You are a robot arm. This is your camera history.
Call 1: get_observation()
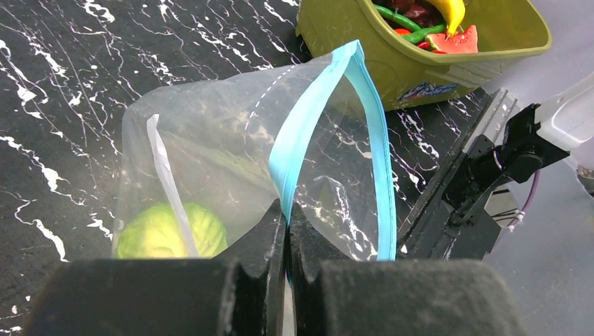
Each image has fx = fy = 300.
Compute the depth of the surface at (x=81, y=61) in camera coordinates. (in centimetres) I'd estimate 38.0 centimeters.
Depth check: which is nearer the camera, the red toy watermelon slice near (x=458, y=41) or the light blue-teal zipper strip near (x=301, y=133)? It looks like the light blue-teal zipper strip is nearer.
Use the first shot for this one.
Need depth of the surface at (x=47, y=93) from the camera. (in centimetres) Roughly 35.1 centimeters from the viewpoint.
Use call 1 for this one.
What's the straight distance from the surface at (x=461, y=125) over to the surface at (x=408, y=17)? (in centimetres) Estimated: 23.3 centimeters.
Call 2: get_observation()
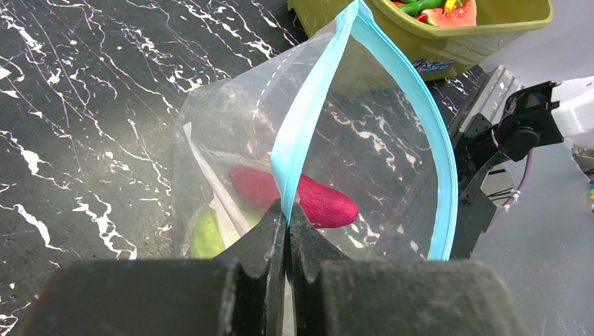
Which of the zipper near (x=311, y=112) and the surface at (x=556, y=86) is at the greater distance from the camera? Looks like the surface at (x=556, y=86).
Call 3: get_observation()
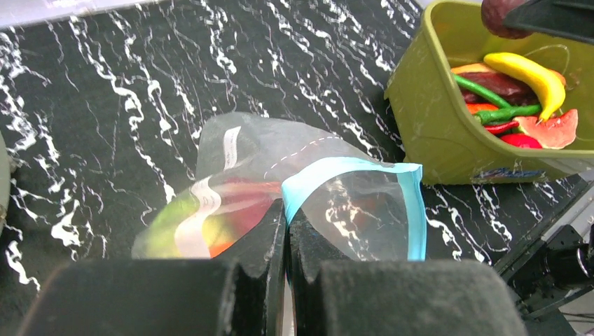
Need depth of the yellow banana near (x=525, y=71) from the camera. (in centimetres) 54.9 centimeters or so.
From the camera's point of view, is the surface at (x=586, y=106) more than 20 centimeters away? yes
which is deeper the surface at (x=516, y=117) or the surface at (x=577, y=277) The surface at (x=516, y=117) is the farther one.
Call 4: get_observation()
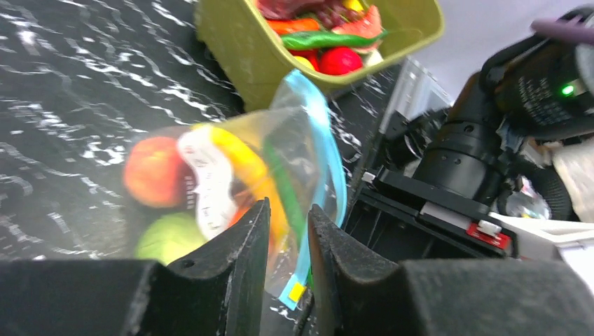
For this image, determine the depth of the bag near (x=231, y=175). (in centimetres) 27.0 centimeters from the camera.
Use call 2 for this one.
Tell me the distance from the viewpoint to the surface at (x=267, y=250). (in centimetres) Approximately 8.6 centimeters.
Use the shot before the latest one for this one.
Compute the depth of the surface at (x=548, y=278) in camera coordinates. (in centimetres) 48.3 centimeters, roughly.
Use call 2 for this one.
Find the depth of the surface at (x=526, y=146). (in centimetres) Around 42.2 centimeters.
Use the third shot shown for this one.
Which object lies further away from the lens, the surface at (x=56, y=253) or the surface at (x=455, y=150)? I think the surface at (x=455, y=150).
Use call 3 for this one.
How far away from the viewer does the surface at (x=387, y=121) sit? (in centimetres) The surface at (x=387, y=121) sits about 55.9 centimeters away.
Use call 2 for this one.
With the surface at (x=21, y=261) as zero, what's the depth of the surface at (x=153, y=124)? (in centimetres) Just about 8.7 centimeters.
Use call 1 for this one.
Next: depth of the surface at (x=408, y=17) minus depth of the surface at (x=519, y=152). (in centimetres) Roughly 13.6 centimeters farther from the camera.
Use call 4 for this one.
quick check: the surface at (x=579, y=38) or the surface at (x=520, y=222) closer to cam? The nearer one is the surface at (x=579, y=38).
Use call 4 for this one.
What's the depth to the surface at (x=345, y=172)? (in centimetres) That's 53.6 centimeters.
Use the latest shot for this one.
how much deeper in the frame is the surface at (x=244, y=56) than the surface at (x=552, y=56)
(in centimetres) The surface at (x=244, y=56) is 24.2 centimeters farther back.
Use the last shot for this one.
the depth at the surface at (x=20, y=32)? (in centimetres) Its depth is about 37.2 centimeters.
